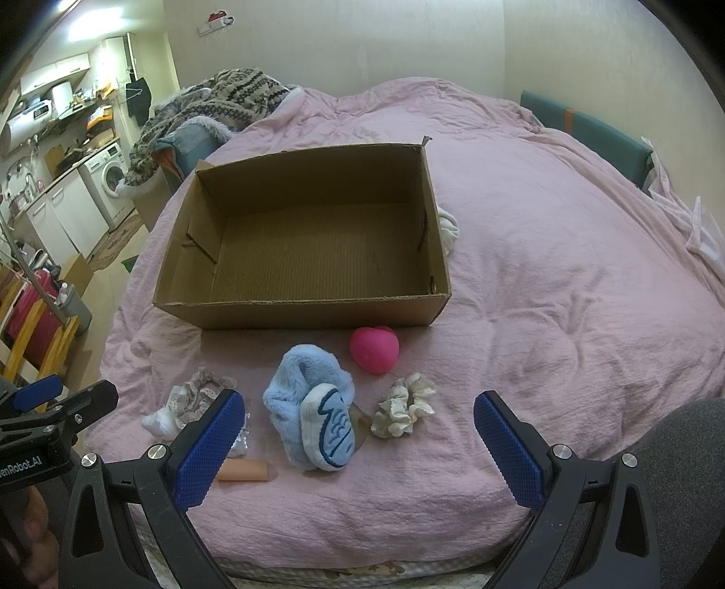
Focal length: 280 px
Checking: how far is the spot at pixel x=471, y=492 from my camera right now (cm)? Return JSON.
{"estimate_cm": 16.2}

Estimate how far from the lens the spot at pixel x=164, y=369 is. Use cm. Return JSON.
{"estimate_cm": 26.3}

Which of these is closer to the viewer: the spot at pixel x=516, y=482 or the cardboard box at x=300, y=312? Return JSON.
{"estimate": "spot at pixel x=516, y=482"}

